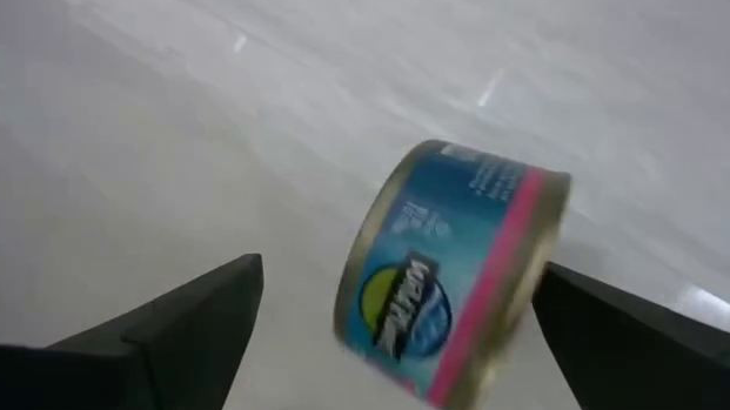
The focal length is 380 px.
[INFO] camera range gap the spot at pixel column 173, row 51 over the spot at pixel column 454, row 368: 13.2 cm.
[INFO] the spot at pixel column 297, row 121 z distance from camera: 20.0 cm.
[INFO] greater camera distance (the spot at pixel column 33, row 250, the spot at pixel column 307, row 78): The spot at pixel column 33, row 250.
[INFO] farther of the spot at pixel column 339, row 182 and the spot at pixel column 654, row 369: The spot at pixel column 339, row 182.
